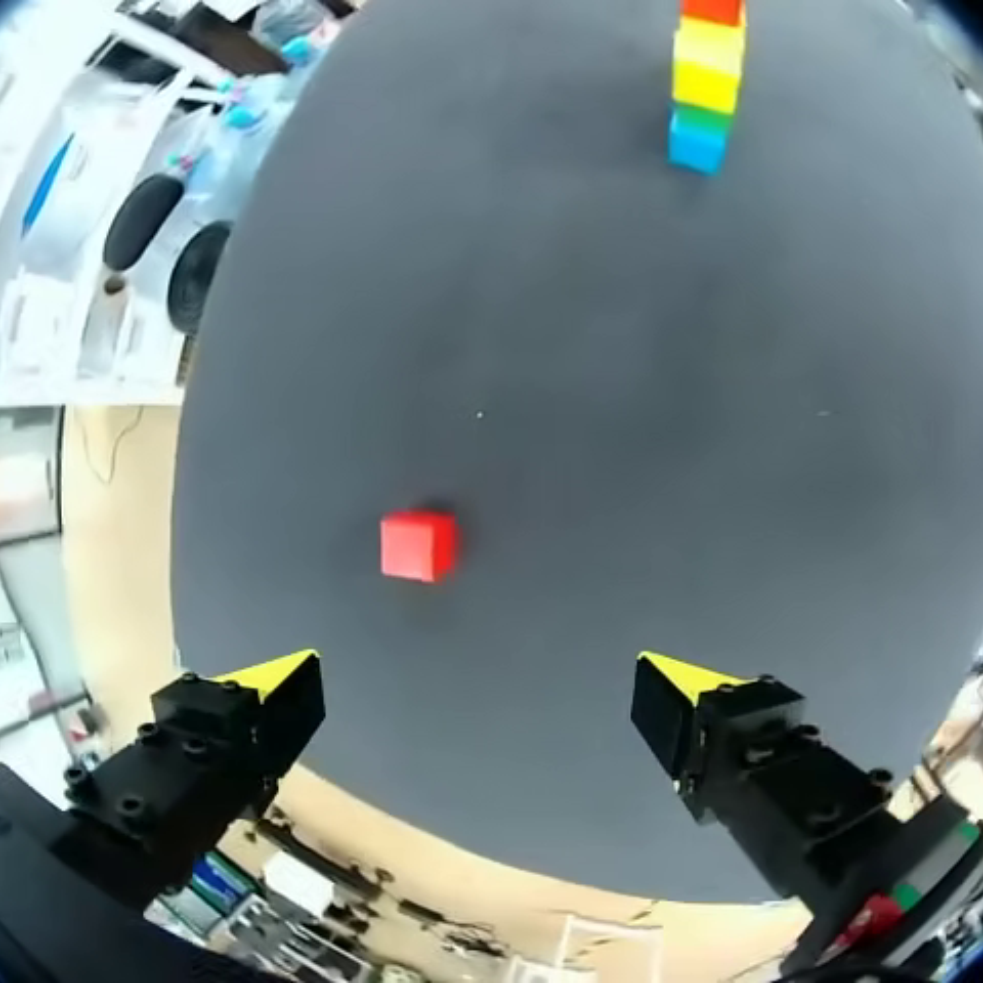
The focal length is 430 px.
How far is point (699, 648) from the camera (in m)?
0.203
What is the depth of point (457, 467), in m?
0.236
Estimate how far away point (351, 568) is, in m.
0.264
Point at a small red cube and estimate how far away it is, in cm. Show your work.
Position in the image: (420, 541)
Edge pixels: (381, 546), (455, 546)
Span in the image = 455 - 381 = 74 px
Real span ≈ 3.9 cm
Depth = focal length × real span / span in the image = 430 × 3.9 / 74 = 22.7 cm
